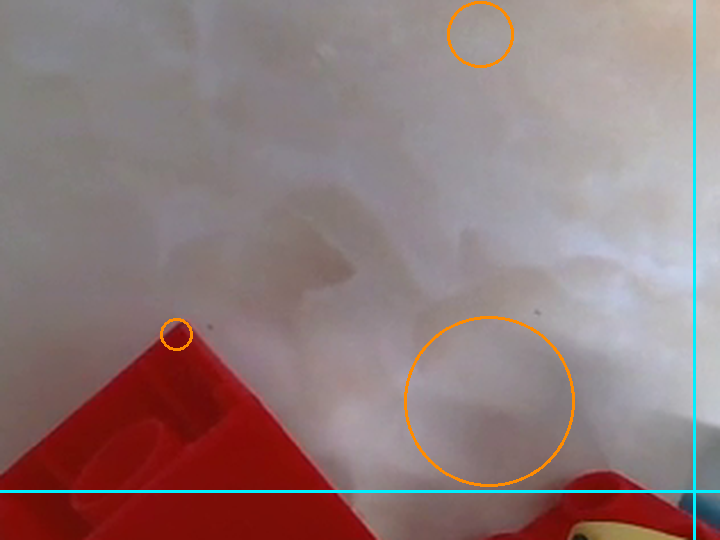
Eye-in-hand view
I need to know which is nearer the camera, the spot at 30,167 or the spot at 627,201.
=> the spot at 30,167
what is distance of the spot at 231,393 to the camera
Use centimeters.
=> 9.4 centimeters
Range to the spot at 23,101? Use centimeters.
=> 10.0 centimeters
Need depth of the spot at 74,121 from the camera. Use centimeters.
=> 10.2 centimeters
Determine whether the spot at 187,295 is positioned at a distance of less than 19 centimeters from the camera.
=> yes
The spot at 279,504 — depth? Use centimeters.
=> 8.6 centimeters
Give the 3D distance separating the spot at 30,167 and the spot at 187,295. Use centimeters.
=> 2.5 centimeters
